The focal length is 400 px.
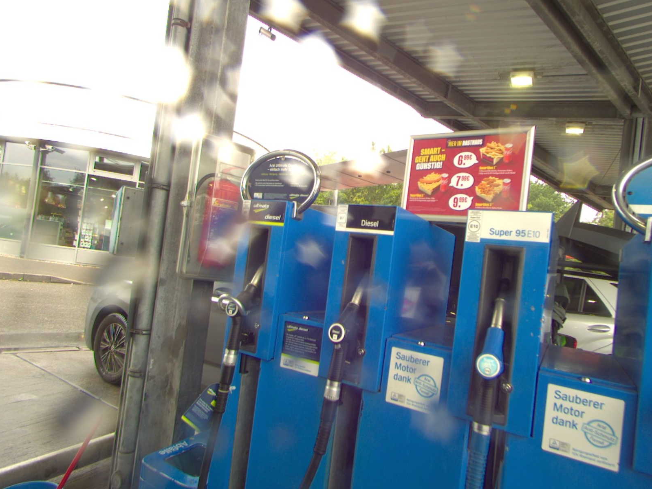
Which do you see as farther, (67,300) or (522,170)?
(67,300)

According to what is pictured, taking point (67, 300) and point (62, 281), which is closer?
point (67, 300)

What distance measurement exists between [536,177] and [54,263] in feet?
47.6

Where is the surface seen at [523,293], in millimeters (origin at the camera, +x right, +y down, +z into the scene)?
(1074, 258, 2148)

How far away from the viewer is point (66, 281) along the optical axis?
9.96m

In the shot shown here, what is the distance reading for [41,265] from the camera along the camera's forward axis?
37.9 feet

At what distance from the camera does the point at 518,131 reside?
1293 millimetres

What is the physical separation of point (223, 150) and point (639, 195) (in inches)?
313

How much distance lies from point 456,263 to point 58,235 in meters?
15.5

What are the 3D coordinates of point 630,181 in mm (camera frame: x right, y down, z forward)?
(5531, -1102, 7158)

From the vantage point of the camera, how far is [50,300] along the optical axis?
781 cm

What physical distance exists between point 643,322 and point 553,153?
2.17 feet

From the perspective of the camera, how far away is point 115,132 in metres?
13.2

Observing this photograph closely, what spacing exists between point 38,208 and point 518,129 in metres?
15.9

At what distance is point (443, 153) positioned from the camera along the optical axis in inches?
50.5

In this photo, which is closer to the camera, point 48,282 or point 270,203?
point 270,203

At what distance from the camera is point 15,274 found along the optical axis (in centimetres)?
942

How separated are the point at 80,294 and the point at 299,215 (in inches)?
358

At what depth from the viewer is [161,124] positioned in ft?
7.08

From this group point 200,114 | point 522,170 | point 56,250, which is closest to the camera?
point 522,170

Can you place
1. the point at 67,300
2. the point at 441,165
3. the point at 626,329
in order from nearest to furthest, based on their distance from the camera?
the point at 441,165
the point at 626,329
the point at 67,300

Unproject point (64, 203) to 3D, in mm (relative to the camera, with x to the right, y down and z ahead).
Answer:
(-11592, -1757, 18325)

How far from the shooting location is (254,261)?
2.11 metres
